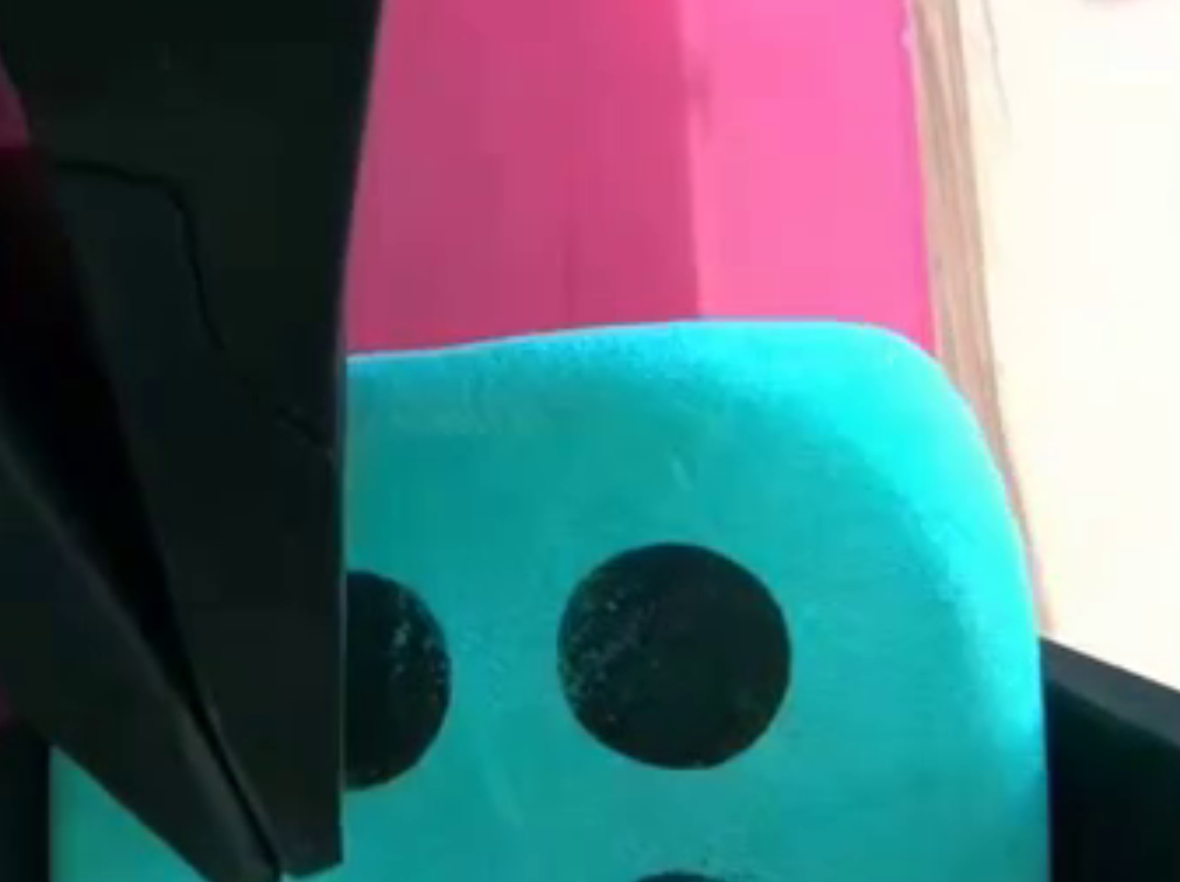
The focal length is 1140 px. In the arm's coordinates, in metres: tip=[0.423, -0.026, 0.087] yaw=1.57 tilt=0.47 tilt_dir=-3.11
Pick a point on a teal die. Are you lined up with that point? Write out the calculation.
Teal die: pixel (674, 754)
Spot straight below the gripper: (549, 692)
Offset right in the picture ≈ 0.008 m
Offset up in the picture ≈ -0.003 m
Picture right, in the arm's axes = (cos(yaw), sin(yaw)) = (cos(1.57), sin(1.57)) = (0.001, 1.000)
Picture up, in the arm's axes = (-sin(yaw), cos(yaw)) = (-1.000, 0.001)
Move = offset right × picture right + offset up × picture up = 0.008 × (0.001, 1.000) + (-0.003) × (-1.000, 0.001) = (0.003, 0.008) m
New position = tip + move = (0.423, -0.026) + (0.003, 0.008) = (0.426, -0.018) m
Distance to move = √(0.003² + 0.008²) = 0.009 m
Lined up (within 0.02 m)? 0.009 < 0.02, so yes
